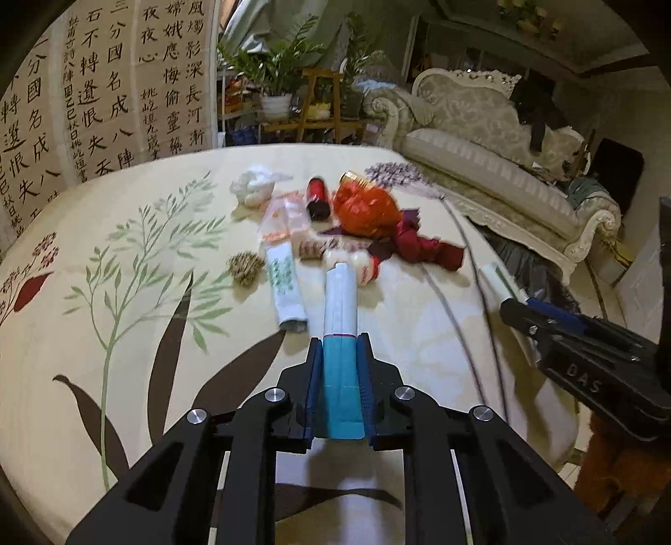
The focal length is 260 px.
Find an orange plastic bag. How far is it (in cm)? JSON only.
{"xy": [364, 211], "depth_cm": 20.8}
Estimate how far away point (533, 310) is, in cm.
12.9
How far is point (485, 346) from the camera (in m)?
0.165
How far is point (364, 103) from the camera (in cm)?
139.4
